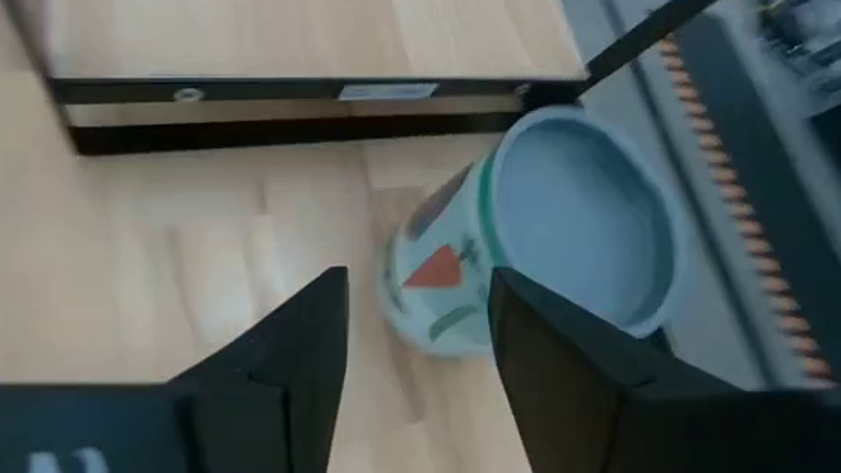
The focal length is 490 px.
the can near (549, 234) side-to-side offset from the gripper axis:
Right: 3.5 cm
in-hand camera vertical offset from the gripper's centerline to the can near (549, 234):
Up: 0.3 cm
